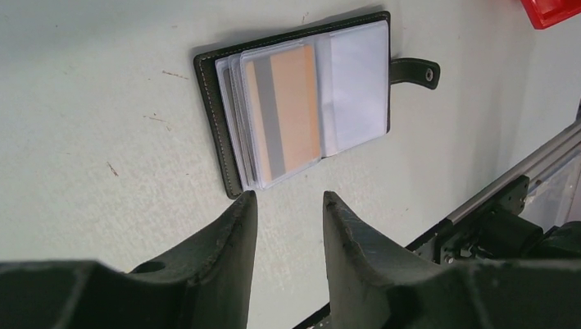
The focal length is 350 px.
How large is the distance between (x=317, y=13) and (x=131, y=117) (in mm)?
141

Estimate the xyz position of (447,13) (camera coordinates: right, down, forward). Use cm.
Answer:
(14.1, -13.6, 31.1)

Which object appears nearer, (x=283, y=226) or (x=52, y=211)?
(x=52, y=211)

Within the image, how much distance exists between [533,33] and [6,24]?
486 millimetres

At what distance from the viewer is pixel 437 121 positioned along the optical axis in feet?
1.191

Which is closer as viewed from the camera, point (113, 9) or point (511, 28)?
point (113, 9)

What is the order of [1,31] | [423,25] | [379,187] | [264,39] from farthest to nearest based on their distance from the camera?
[379,187] → [423,25] → [264,39] → [1,31]

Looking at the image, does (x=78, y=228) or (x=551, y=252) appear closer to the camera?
(x=78, y=228)

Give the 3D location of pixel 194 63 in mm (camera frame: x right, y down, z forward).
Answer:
(-57, -60, 209)

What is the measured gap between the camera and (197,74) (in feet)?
0.689

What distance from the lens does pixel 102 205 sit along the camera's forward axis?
21.4cm

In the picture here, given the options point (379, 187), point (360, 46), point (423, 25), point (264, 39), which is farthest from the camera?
point (379, 187)

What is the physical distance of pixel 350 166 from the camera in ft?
1.043

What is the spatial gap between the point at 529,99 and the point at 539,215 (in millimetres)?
267

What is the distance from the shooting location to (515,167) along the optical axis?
50.5cm

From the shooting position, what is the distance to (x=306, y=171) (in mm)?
293

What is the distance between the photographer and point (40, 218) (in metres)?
0.199

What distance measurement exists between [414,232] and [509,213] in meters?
0.160

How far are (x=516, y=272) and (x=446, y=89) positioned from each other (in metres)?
0.356

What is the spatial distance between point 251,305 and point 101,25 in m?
0.249

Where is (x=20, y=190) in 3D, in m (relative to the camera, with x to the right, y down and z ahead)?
(-0.145, 0.014, 0.188)

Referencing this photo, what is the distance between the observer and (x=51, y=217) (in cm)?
20.1

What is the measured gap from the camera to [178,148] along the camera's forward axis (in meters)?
0.226
